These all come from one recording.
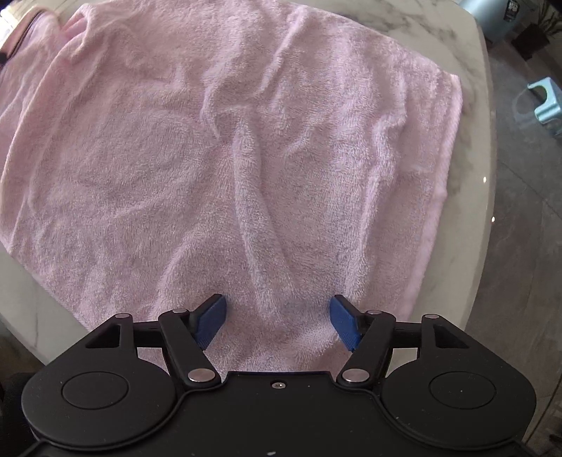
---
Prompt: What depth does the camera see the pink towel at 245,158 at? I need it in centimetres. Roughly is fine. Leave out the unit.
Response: 15

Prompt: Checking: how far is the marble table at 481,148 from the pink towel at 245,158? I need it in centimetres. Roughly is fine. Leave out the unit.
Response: 20

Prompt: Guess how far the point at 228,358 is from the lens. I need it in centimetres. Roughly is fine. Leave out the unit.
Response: 13

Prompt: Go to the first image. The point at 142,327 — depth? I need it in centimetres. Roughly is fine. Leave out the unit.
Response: 8

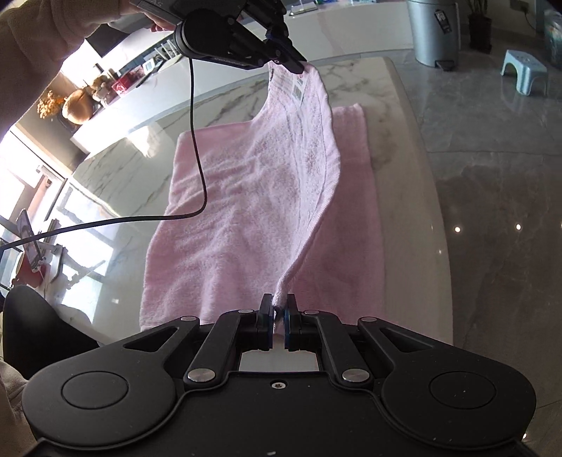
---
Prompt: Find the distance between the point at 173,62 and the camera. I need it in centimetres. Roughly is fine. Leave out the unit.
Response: 144

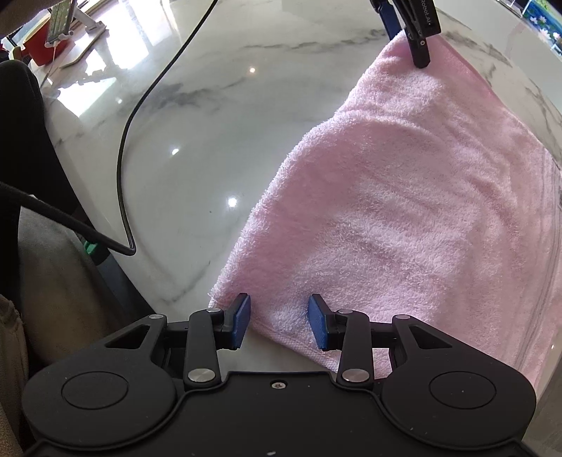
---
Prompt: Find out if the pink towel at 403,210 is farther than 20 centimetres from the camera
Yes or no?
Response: No.

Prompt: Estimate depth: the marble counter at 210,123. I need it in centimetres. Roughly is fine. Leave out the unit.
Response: 18

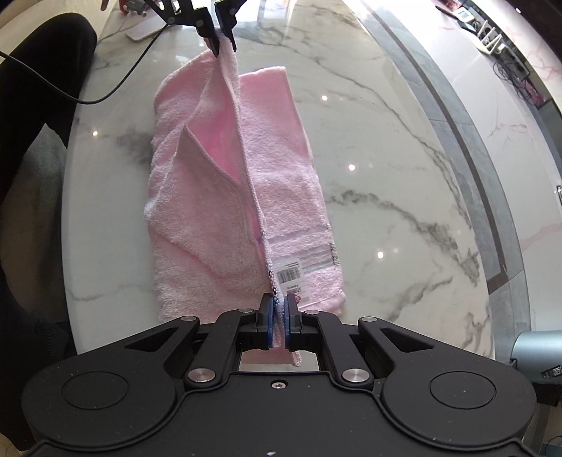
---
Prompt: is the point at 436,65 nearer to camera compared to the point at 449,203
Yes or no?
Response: No.

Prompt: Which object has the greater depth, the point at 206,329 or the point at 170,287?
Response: point at 170,287

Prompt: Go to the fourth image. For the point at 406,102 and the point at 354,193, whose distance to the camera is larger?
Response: point at 406,102

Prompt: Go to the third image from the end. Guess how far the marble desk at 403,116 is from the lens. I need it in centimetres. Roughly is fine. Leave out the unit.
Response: 30

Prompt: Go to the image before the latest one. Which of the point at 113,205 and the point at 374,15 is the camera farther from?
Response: point at 374,15

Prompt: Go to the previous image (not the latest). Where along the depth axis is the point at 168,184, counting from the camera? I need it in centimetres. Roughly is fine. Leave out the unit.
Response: 17

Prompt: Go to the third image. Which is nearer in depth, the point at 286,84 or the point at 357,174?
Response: point at 357,174

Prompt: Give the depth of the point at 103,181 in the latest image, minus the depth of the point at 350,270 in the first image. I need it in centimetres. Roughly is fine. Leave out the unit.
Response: 10

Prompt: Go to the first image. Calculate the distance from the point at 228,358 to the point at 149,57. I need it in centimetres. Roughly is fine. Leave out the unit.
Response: 20

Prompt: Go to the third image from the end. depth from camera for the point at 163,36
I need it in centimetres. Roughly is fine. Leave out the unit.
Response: 139

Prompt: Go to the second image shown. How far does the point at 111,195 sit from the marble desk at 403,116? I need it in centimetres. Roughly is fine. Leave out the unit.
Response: 61

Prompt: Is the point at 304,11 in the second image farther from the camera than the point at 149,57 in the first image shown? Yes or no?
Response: Yes.

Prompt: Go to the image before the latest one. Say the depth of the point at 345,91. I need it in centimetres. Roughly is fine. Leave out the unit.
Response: 19

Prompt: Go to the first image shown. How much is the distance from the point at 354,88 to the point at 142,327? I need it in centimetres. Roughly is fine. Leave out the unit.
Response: 19

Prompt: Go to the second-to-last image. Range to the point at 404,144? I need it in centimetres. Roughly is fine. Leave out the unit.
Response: 14

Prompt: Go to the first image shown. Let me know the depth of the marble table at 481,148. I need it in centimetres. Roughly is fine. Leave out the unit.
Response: 17

